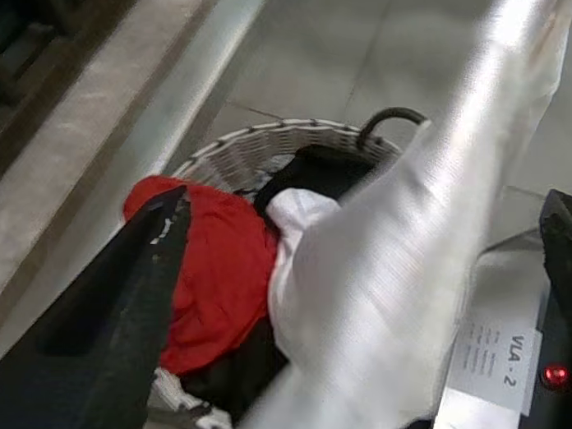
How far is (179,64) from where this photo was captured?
88.5 cm

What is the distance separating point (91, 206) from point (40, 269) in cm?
11.8

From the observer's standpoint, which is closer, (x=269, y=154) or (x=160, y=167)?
(x=269, y=154)

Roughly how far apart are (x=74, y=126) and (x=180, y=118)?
264 mm

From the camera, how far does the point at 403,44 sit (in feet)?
3.89

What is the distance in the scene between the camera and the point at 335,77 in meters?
1.15

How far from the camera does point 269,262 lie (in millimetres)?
560

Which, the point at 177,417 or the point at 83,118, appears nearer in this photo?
the point at 177,417

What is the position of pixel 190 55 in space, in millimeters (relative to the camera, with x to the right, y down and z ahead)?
(-161, -270, 922)

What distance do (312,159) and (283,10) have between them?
0.74m

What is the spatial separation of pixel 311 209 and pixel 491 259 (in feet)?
0.93

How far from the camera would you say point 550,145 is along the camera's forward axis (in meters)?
1.03

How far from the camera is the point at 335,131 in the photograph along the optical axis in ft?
2.08

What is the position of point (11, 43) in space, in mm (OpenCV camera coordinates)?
(-381, -238, 766)

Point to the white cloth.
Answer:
(408,252)

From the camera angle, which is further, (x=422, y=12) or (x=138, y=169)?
(x=422, y=12)

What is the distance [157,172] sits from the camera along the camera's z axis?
929mm

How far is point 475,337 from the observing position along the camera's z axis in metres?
0.62

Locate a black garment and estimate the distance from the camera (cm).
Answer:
(319, 169), 63.6 cm

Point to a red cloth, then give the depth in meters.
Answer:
[221, 277], 0.546 meters

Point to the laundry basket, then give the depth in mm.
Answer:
(279, 145), 671 mm
